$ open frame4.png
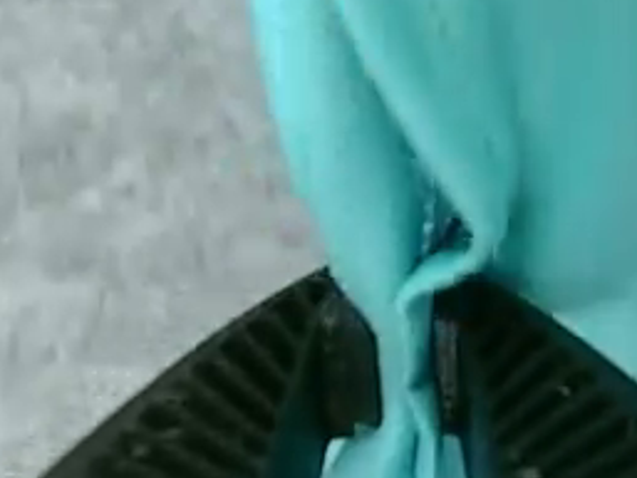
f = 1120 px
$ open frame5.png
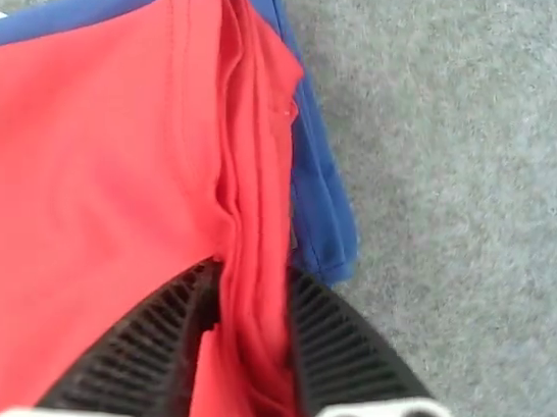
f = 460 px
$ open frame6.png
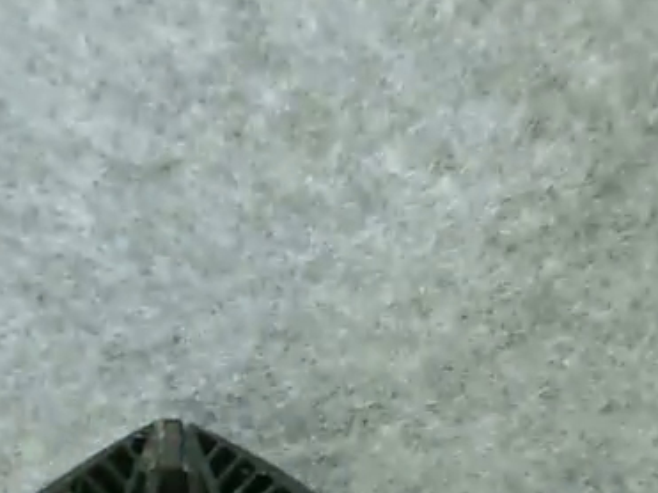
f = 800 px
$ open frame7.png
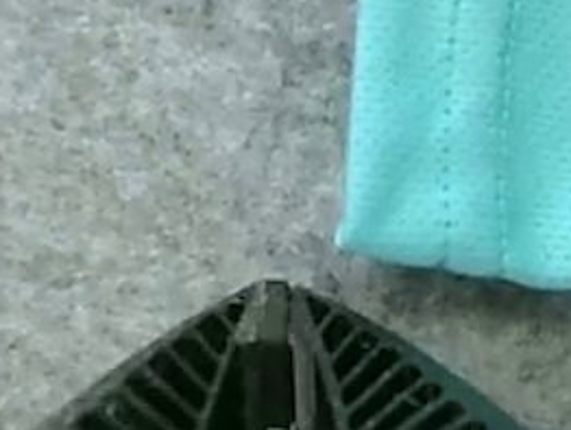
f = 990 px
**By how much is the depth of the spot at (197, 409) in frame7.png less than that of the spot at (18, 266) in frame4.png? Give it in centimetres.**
5.5 centimetres

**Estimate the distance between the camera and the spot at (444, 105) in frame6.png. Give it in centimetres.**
Around 13.1 centimetres

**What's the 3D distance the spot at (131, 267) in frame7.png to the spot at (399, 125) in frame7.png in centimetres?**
Around 4.4 centimetres

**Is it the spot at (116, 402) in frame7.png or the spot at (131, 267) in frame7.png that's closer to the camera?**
The spot at (116, 402) in frame7.png

